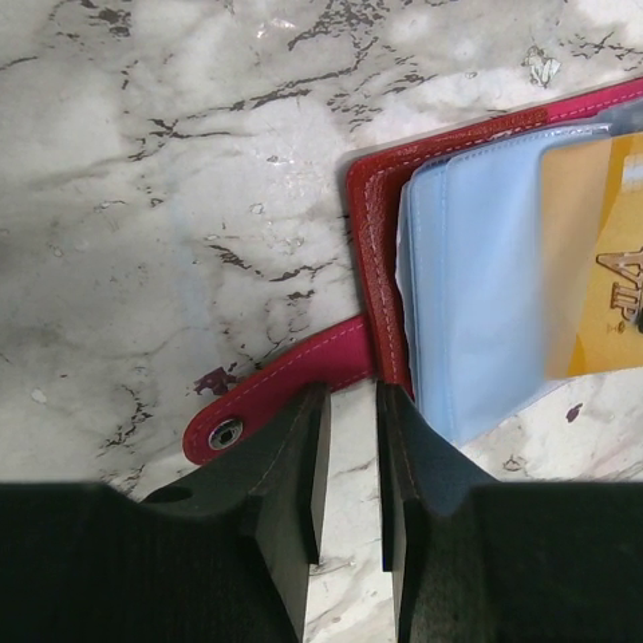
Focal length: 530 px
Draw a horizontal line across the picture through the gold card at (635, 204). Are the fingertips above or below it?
below
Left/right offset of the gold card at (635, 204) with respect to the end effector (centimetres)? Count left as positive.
-8.1
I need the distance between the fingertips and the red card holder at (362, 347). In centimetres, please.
1.4
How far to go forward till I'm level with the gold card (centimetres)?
4.2
